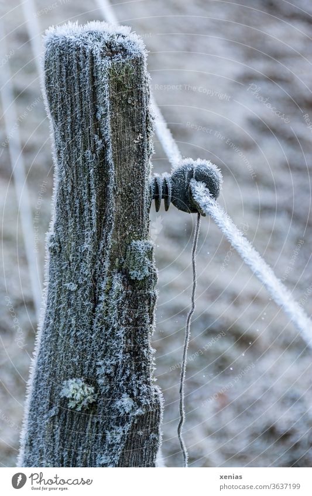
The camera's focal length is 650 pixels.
- Who's farther from the camera here, the thin hanging wire near (186,344) or the frost-covered post near (95,261)?
- The thin hanging wire
- Please report the distance between the lens and the black plastic insulator near (181,184).
- 0.611 m
- Could you estimate how far the surface at (143,380) is from the camera?
- 0.585 m
- Where along the depth axis is the surface at (130,142), counting from the camera?
- 0.562 m
- Please tell me the depth of the surface at (71,194) as seen from the camera.
- 0.568 m
- From this vantage point, how far off is the surface at (55,329)?
- 0.584 m
- what is distance between the frost-covered post near (95,261) and the surface at (55,329)
- 0.074 m
- how far apart the black plastic insulator near (181,184) and the thin hanging wire near (186,344)
- 0.167 m
